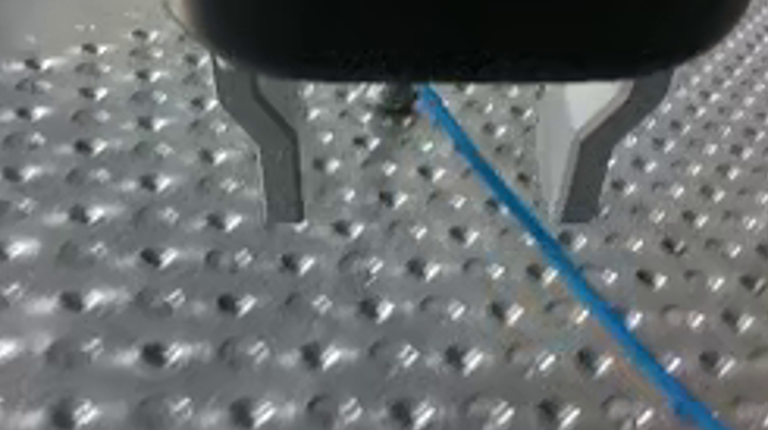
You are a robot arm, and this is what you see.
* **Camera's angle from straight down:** 60 deg
